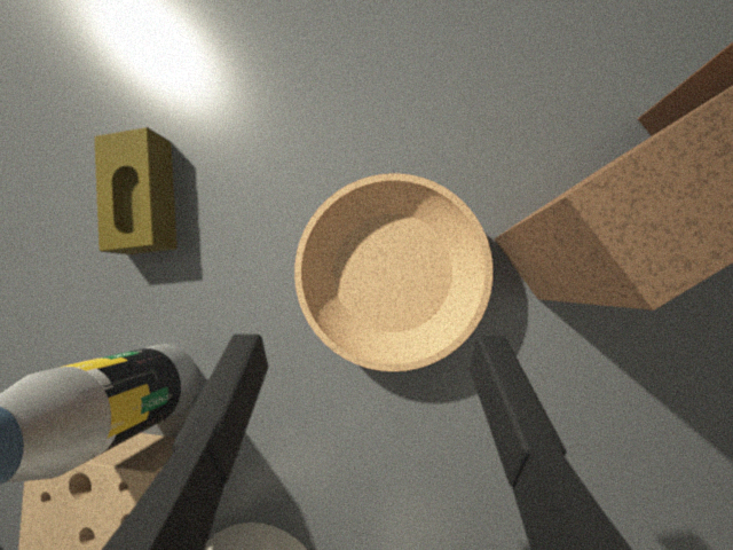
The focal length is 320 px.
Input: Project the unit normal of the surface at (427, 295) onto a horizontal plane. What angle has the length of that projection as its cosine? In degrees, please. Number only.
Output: 90
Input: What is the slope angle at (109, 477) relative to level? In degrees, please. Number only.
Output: 0
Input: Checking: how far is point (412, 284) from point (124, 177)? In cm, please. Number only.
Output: 19
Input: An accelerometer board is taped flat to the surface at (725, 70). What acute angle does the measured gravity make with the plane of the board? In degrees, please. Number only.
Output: 18
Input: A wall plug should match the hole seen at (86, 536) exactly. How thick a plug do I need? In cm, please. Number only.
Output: 1
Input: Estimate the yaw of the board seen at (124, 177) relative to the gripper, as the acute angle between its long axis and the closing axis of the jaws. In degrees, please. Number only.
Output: 85
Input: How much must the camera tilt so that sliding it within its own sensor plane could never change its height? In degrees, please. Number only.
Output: 8
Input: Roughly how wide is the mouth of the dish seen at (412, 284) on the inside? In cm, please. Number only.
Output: 10
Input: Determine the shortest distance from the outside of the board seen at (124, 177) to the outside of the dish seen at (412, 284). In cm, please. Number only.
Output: 9
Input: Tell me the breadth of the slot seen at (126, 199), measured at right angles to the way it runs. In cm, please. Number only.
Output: 2
